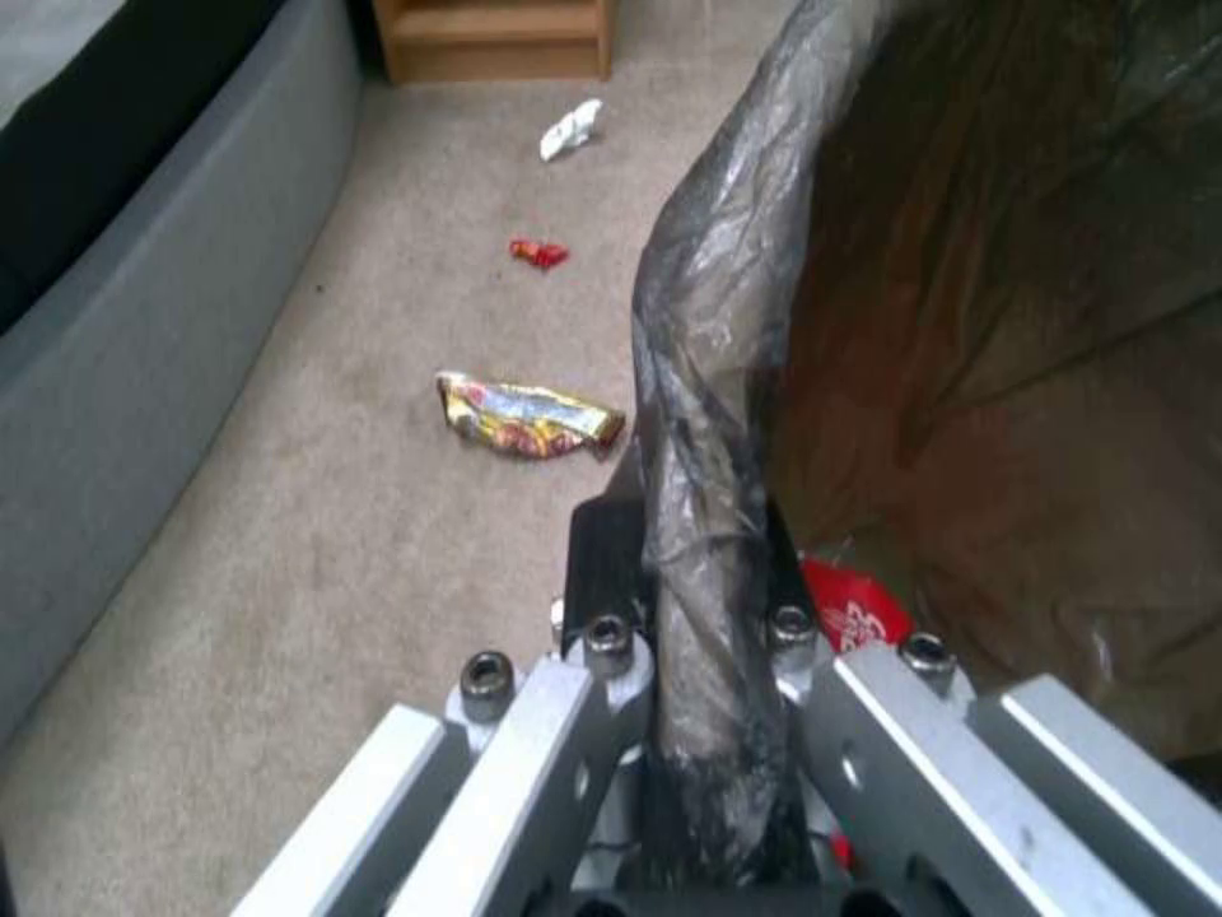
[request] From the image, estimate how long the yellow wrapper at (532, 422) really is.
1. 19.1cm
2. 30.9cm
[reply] 1
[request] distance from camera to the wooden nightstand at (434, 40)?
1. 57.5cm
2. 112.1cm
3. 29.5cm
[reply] 2
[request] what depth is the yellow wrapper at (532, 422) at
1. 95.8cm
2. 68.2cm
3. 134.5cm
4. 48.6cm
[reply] 2
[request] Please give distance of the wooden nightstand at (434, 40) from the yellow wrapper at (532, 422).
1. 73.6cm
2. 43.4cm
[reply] 1
